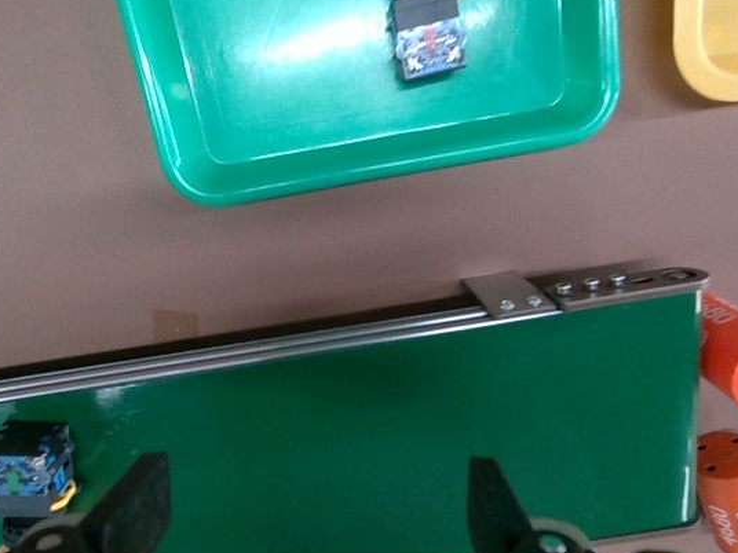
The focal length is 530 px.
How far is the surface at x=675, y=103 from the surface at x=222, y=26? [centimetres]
26.5 centimetres
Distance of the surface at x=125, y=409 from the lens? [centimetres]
28.0 centimetres
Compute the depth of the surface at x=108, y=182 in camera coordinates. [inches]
12.4 inches
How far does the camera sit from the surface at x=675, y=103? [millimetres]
314 millimetres
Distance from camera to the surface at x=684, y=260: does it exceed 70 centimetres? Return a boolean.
false
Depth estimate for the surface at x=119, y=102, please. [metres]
0.301 metres
